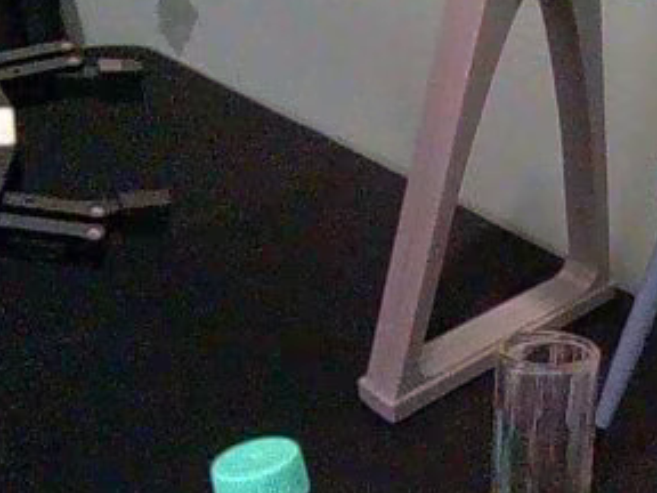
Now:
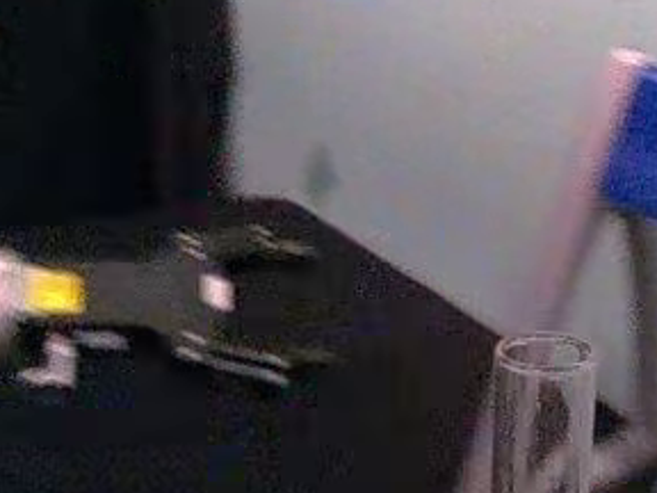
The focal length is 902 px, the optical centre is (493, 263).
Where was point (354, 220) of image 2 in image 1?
[223, 57]
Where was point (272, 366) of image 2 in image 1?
[80, 216]
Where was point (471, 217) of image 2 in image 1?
[357, 35]
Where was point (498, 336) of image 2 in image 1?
[403, 175]
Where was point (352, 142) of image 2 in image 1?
out of view
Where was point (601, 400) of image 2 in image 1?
[530, 238]
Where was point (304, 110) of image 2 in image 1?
out of view
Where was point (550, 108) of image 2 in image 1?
out of view
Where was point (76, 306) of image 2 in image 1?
out of view
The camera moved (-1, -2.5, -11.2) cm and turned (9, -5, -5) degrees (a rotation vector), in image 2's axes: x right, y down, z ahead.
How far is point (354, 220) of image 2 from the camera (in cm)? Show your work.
In image 1: (223, 57)
Lens distortion: small
Without the rotation = (223, 57) rotated by (-9, 5, 5) degrees = (324, 186)
Disparity in y = 186 - 220 = -34 px
Pixels from centre = 186 - 263 = -77 px
Depth = (focal length × move down - pixels from centre × move ahead) / disparity = (902 × (-2.5) - (-77) × (-11.2)) / (-34) = (-2255 - 862.4) / (-34) = -3117.4 / (-34) = 91.7 cm
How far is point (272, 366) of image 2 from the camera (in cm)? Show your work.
In image 1: (80, 216)
Lens distortion: small
Without the rotation = (80, 216) rotated by (-9, 5, 5) degrees = (171, 326)
Disparity in x = 171 - 272 = -101 px
Pixels from centre = 171 - 493 = -322 px
Depth = (focal length × move right - pixels from centre × move ahead) / disparity = (902 × (-1) - (-322) × (-11.2)) / (-101) = (-902 - 3606.4) / (-101) = -4508.4 / (-101) = 44.6 cm
